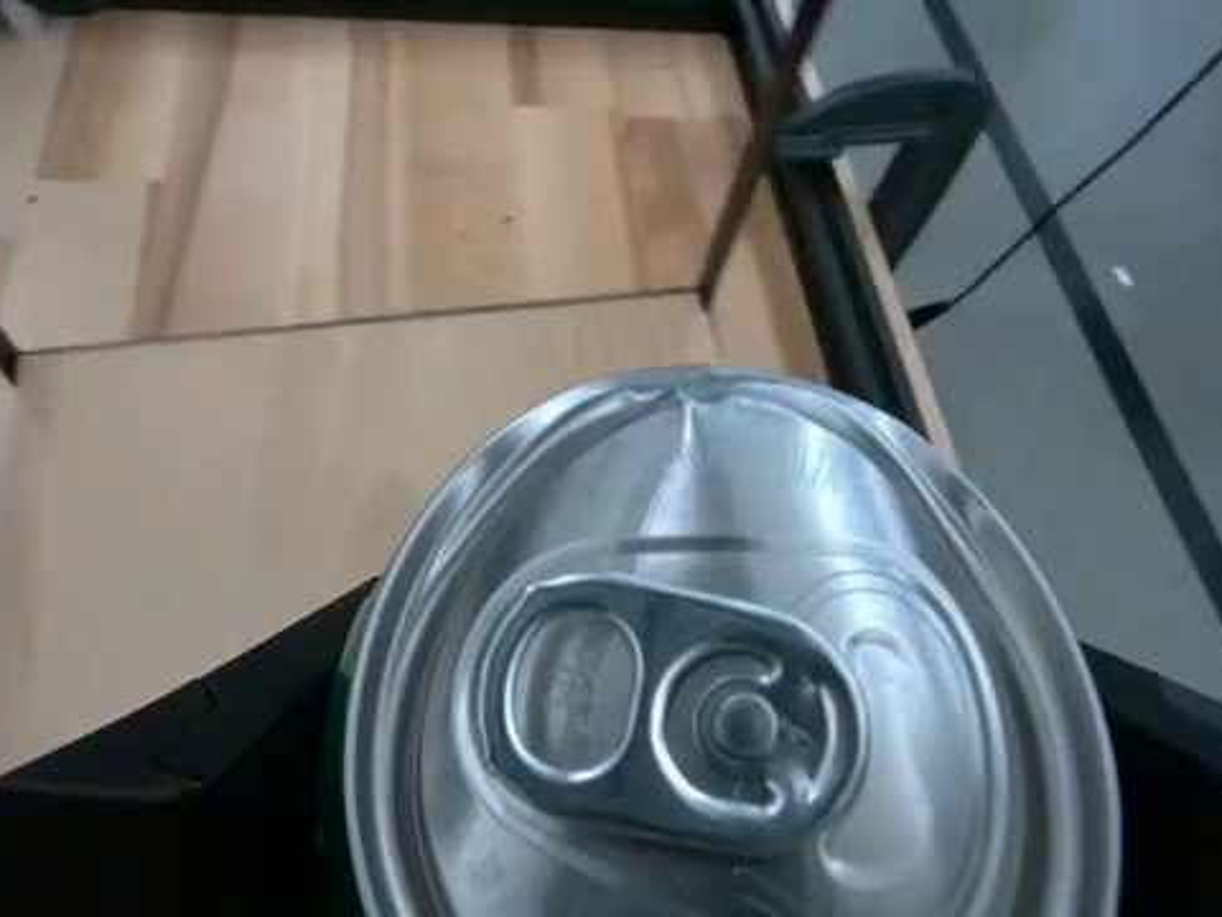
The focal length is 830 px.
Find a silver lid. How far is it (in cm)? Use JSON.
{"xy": [726, 701], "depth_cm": 6.7}
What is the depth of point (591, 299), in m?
0.256
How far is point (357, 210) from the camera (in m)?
0.320
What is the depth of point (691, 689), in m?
0.068
